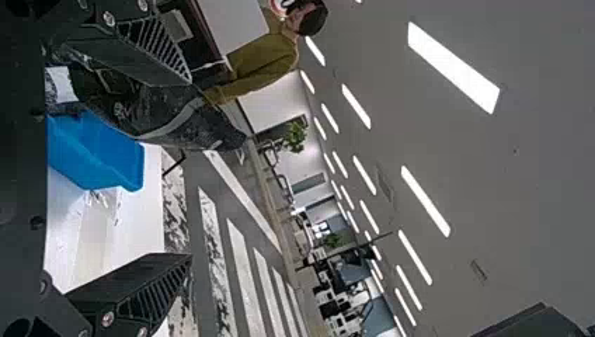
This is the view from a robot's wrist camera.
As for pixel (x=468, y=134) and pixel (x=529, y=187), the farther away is pixel (x=468, y=134).
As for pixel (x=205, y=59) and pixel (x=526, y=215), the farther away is pixel (x=526, y=215).
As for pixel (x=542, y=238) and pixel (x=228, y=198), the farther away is pixel (x=228, y=198).
